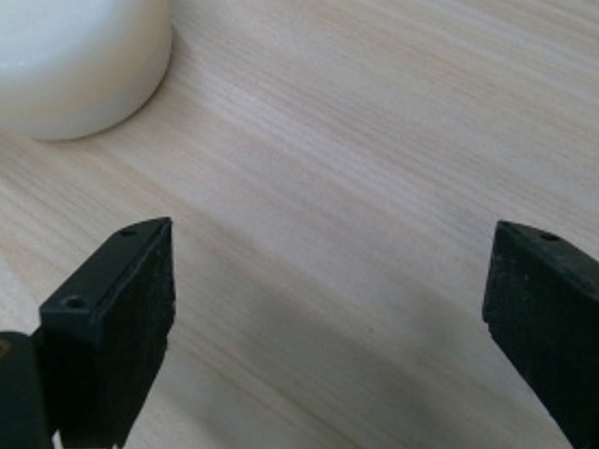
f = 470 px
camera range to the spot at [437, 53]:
14.3 centimeters
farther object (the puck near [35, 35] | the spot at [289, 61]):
the spot at [289, 61]
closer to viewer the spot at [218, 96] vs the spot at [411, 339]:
the spot at [411, 339]
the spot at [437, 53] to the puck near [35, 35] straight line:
11.0 centimeters
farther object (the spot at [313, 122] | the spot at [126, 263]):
the spot at [313, 122]
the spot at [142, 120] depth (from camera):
13.9 centimeters
